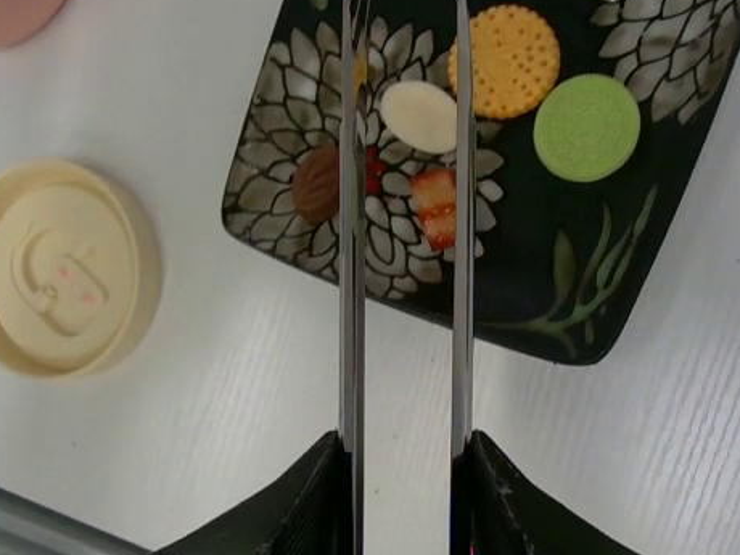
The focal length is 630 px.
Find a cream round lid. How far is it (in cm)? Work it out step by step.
Position in the image: (58, 267)
Opposite edges: (58, 161), (58, 374)
Apparent size = 374 - 161 = 213 px
Real size: about 11.3 cm
Distance = focal length * real size / apparent size = 630 * 11.3 / 213 = 33.4 cm
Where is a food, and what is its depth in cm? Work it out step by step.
Position in the image: (517, 52)
Opposite edges: (515, 5), (518, 114)
Apparent size = sqrt((518 - 515)^2 + (114 - 5)^2) = 109 px
Real size: about 4.7 cm
Distance = focal length * real size / apparent size = 630 * 4.7 / 109 = 27.2 cm
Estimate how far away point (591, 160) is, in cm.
26.5
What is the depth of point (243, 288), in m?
0.323
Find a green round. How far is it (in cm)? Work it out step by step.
Position in the image: (587, 119)
Opposite edges: (587, 74), (587, 182)
Apparent size = 182 - 74 = 108 px
Real size: about 4.6 cm
Distance = focal length * real size / apparent size = 630 * 4.6 / 108 = 26.8 cm
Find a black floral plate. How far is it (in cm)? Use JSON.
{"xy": [567, 251], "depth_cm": 27.5}
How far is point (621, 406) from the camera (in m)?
0.285
